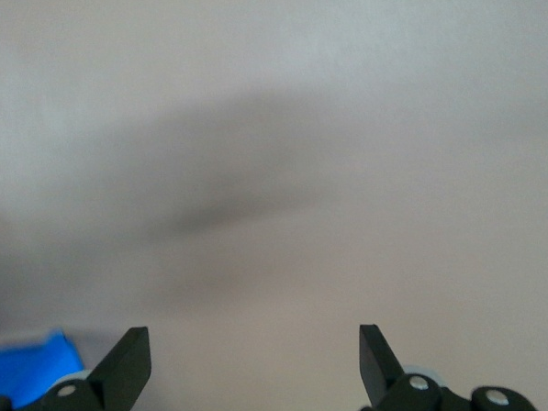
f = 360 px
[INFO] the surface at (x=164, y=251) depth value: 19.9 in
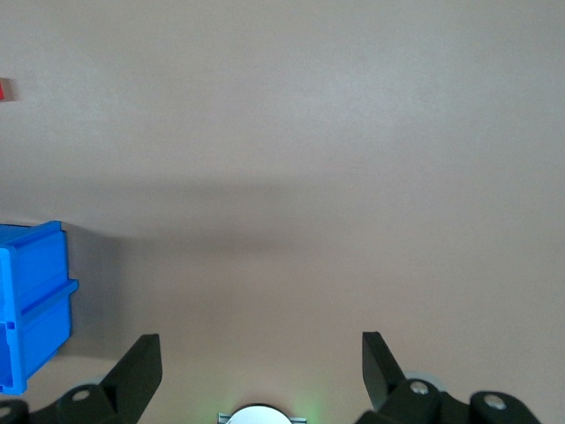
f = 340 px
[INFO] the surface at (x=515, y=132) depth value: 21.7 in
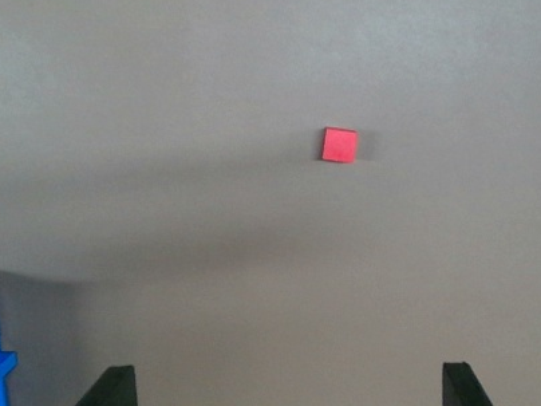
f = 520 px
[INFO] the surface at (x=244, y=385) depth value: 27.3 in
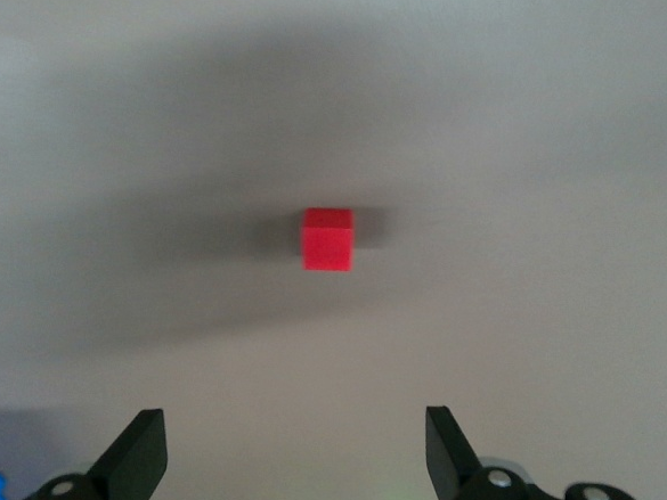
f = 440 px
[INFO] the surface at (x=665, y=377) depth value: 15.8 in
